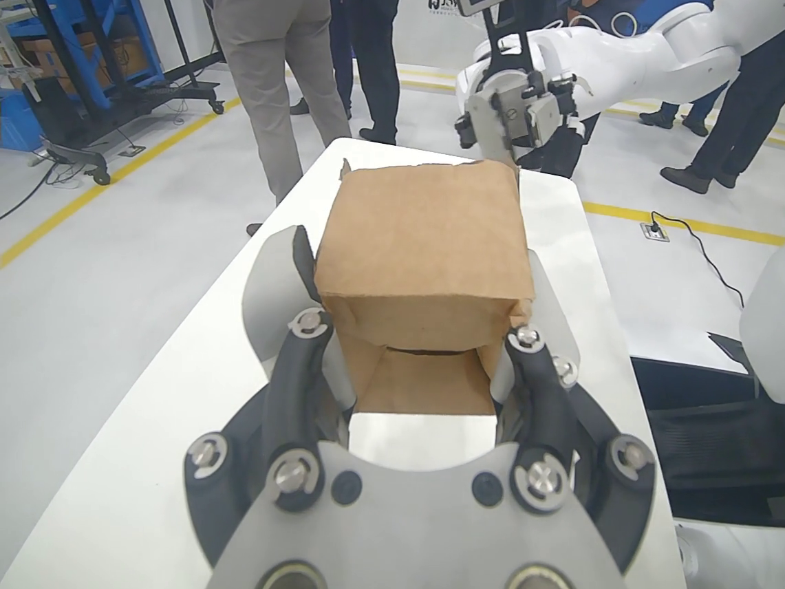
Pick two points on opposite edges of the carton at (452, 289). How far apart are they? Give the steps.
True size ≈ 6.3 cm
Opposite edges: (322, 298), (533, 284)
Size in pixels = √((533 - 322)² + (298 - 284)²) = 211 px
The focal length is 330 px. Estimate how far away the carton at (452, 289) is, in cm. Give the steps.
Depth = focal length · true size / size in pixels = 330 · 6.3 / 211 = 9.9 cm
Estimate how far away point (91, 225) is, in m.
1.409
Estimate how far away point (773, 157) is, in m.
2.415
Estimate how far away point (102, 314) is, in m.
1.091
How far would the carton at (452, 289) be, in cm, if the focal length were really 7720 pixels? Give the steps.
Depth = focal length · true size / size in pixels = 7720 · 6.3 / 211 = 230.5 cm
